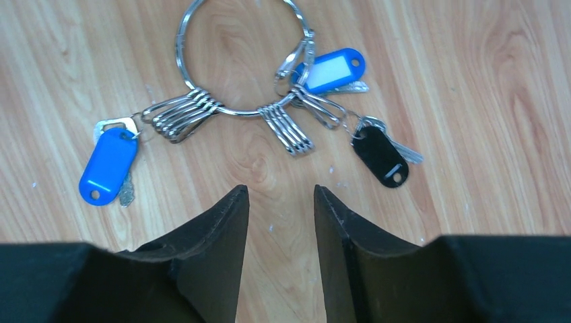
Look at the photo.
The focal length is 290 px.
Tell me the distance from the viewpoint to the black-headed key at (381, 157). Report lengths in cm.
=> 19.1
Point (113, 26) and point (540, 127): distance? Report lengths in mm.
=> 298
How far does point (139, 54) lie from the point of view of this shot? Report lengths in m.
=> 0.172
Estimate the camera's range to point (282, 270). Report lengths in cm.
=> 18.8
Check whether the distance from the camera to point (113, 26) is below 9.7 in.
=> Yes.
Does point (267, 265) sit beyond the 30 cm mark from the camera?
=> No.
